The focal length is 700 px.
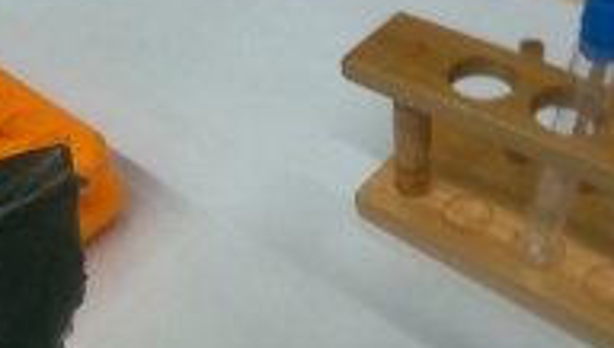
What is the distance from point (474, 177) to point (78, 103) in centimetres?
21.6

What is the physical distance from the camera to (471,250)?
10.26 inches

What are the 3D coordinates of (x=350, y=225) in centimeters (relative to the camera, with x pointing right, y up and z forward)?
(1.9, -2.1, 29.6)

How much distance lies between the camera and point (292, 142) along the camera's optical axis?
336mm

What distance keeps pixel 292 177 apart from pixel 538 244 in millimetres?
119

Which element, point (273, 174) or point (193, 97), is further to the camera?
point (193, 97)

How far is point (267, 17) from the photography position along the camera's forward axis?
413 mm

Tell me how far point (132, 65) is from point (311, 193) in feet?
0.486

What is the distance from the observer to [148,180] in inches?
12.98

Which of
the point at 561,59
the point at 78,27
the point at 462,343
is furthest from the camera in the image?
the point at 78,27

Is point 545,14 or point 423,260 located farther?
point 545,14

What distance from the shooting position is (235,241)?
0.298 m

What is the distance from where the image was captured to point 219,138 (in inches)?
13.52

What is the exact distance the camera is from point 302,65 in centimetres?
37.6

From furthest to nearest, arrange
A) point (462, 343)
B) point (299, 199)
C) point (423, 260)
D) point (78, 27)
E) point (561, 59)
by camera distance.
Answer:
point (78, 27), point (561, 59), point (299, 199), point (423, 260), point (462, 343)

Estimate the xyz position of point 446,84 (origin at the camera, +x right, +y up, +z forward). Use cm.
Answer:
(4.5, 2.9, 22.0)

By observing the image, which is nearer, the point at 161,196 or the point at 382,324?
the point at 382,324

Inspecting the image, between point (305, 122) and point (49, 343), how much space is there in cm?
26.6

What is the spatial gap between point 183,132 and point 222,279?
95 mm

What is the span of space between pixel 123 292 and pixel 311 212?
84mm

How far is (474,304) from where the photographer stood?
0.261 meters

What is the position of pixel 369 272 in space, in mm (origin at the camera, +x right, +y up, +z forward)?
(25, -39, 278)

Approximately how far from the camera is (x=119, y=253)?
302 mm
